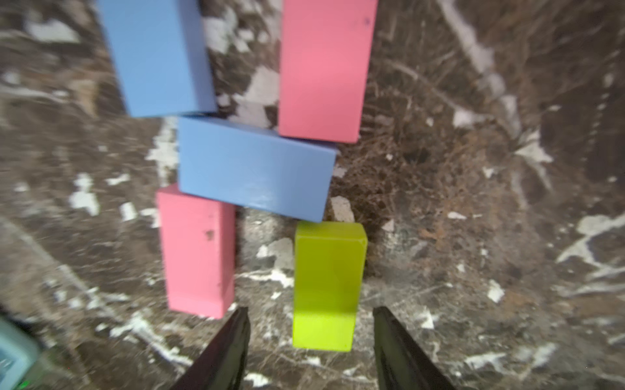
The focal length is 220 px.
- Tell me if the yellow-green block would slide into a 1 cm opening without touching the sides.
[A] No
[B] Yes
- [A] No
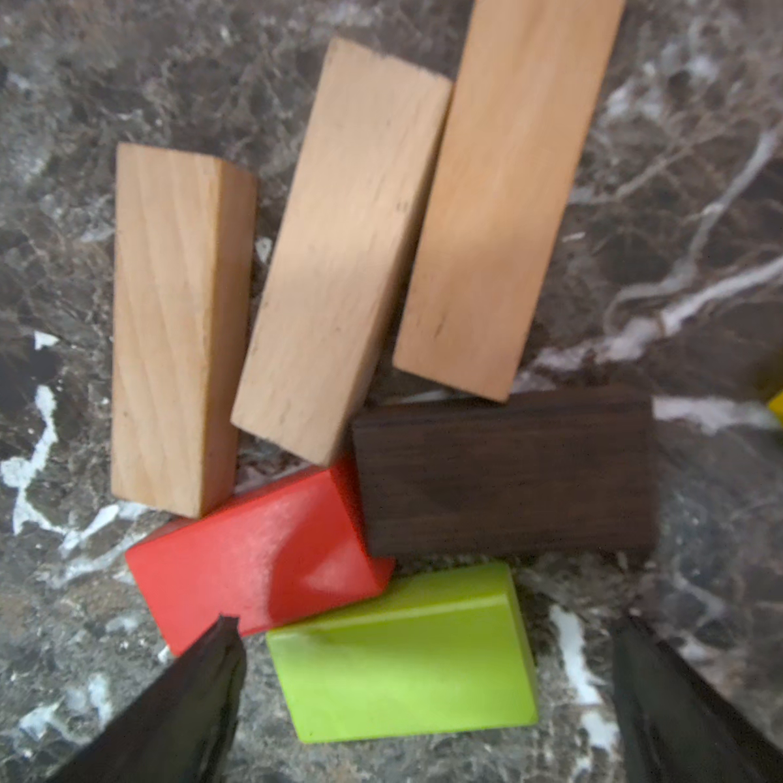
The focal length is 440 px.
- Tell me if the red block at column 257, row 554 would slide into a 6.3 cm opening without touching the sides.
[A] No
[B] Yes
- [B] Yes
